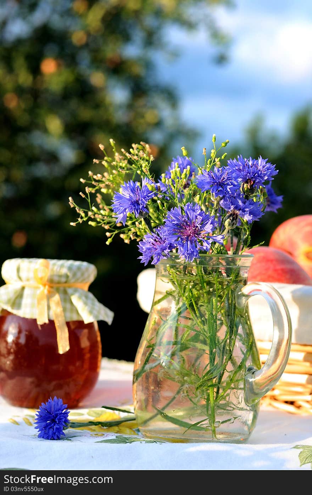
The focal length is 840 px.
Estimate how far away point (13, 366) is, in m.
0.848
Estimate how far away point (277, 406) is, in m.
0.890
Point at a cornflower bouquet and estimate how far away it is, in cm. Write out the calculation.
Pixel: (188, 280)
Edge pixels: (183, 149), (208, 439)
Span in pixels = √((208 − 183)² + (439 − 149)²) = 291 px
Actual span ≈ 25.1 cm
Distance from the camera = focal length × actual span ÷ span in pixels = 840 × 25.1 ÷ 291 = 72.5 cm
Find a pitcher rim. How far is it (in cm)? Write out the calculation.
Pixel: (207, 256)
Edge pixels: (160, 260), (254, 256)
Span in pixels = √((254 − 160)² + (260 − 256)²) = 94 px
Actual span ≈ 8.2 cm
Distance from the camera = focal length × actual span ÷ span in pixels = 840 × 8.2 ÷ 94 = 73.3 cm
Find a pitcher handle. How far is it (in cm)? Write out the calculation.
Pixel: (278, 342)
Edge pixels: (255, 403), (271, 285)
Span in pixels = √((271 − 255)² + (403 − 285)²) = 119 px
Actual span ≈ 10.3 cm
Distance from the camera = focal length × actual span ÷ span in pixels = 840 × 10.3 ÷ 119 = 72.7 cm
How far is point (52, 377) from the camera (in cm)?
84.7
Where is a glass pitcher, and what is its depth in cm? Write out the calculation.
Pixel: (206, 352)
Edge pixels: (188, 441), (225, 255)
Span in pixels = √((225 − 188)² + (441 − 255)²) = 190 px
Actual span ≈ 16.4 cm
Distance from the camera = focal length × actual span ÷ span in pixels = 840 × 16.4 ÷ 190 = 72.5 cm
